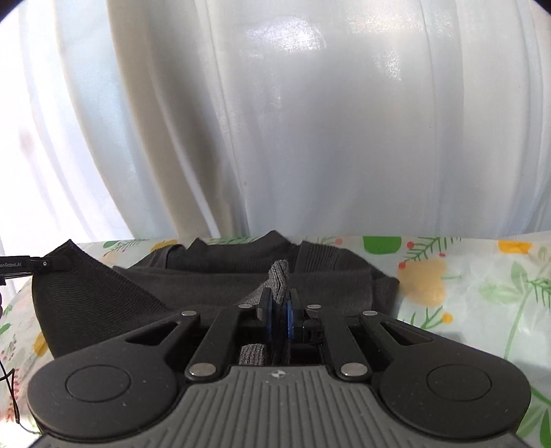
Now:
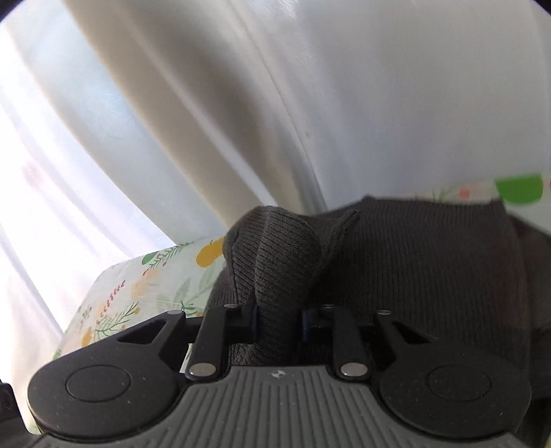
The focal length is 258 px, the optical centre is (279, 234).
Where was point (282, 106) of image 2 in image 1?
[234, 159]
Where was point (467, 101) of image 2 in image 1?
[363, 179]
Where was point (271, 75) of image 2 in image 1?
[232, 137]
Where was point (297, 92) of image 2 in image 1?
[245, 152]
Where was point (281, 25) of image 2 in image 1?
[246, 105]
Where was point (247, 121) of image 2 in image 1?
[208, 163]
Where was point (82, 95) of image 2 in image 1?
[96, 100]
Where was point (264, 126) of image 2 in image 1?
[219, 170]
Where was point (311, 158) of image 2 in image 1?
[245, 198]
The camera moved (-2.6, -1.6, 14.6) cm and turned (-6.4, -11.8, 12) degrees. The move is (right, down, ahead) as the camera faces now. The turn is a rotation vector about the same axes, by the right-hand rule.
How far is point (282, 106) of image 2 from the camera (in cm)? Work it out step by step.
In image 1: (234, 159)
Lens distortion: too large to triangulate
Depth by eye ~ 28.7 cm
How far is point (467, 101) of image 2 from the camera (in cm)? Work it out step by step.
In image 1: (363, 179)
Lens distortion: too large to triangulate
Depth by eye ~ 20.4 cm
